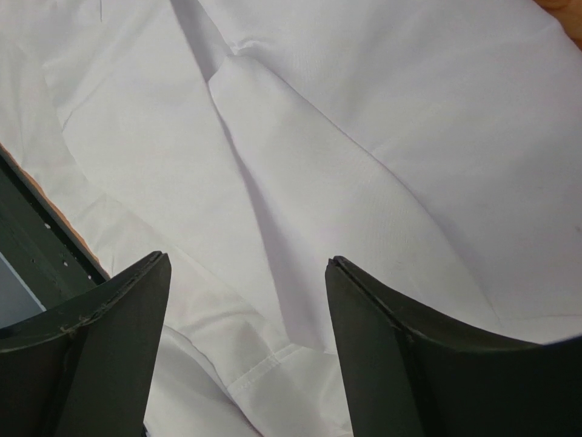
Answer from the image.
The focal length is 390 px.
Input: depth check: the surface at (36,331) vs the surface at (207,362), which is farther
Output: the surface at (207,362)
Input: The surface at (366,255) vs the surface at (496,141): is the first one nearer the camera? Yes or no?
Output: no
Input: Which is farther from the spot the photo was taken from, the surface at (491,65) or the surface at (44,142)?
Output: the surface at (44,142)
